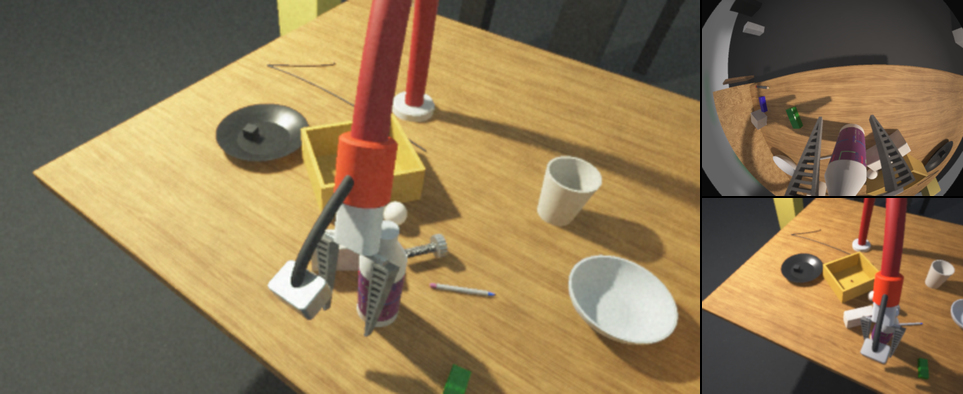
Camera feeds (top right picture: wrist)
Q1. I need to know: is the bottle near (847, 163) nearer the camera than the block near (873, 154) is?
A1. Yes

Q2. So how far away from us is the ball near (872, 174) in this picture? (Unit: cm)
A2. 19.1 cm

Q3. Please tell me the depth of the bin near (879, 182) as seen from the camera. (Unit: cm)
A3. 17.9 cm

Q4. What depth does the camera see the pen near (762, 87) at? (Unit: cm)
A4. 24.1 cm

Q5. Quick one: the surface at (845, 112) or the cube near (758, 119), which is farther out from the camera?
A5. The cube near (758, 119)

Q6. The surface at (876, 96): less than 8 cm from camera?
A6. No

